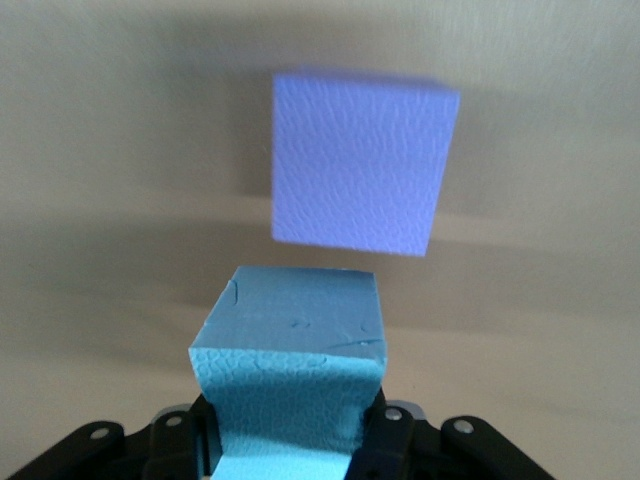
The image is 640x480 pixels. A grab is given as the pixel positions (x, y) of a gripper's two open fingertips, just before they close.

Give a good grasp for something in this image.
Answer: [[260, 140], [456, 162]]

